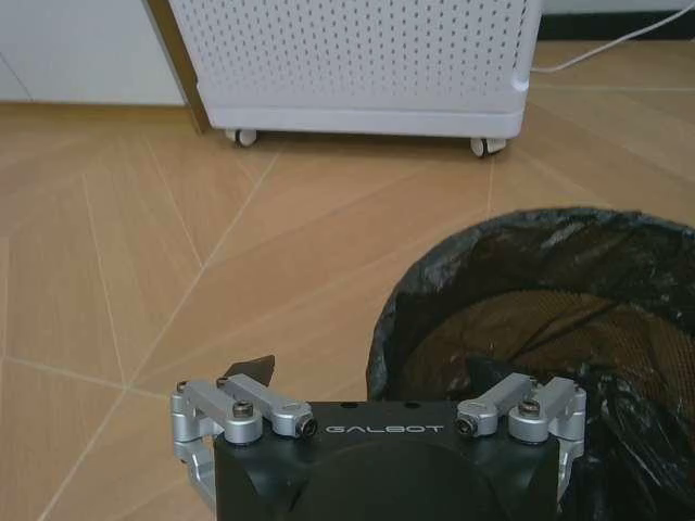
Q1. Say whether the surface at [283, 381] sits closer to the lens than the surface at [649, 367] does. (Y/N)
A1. N.

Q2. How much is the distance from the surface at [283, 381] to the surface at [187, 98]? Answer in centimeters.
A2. Around 60.5 cm.

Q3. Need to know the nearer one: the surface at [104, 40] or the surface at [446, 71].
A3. The surface at [446, 71].

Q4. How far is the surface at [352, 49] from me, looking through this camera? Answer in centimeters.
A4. Around 62.5 cm.

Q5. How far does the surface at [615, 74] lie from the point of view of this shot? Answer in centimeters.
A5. Around 87.4 cm.

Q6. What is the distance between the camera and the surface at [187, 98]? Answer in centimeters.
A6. Around 81.4 cm.

